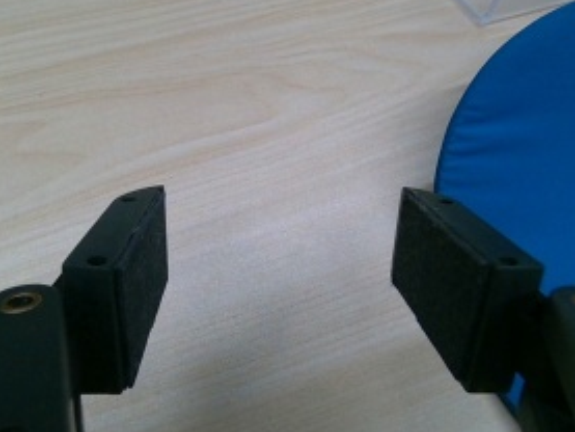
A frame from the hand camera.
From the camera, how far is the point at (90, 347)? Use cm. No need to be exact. 7 cm.
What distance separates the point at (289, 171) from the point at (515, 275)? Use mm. 99 mm.
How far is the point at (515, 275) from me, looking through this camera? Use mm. 76 mm.
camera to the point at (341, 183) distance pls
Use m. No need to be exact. 0.16 m.
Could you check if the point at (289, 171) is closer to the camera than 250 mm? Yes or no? Yes.
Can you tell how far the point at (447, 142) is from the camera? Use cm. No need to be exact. 15 cm.
